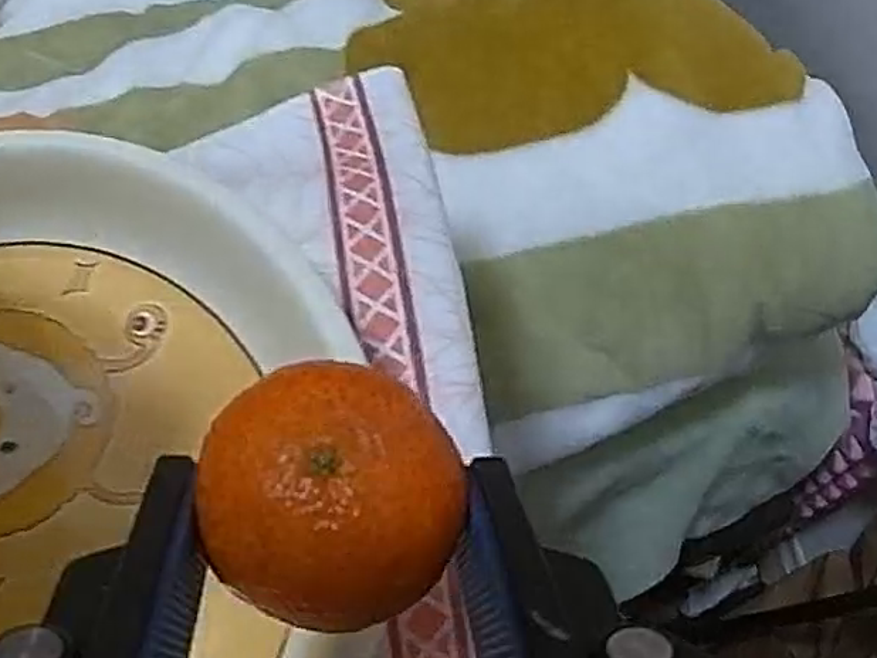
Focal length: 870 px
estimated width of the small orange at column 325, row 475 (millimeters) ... 34
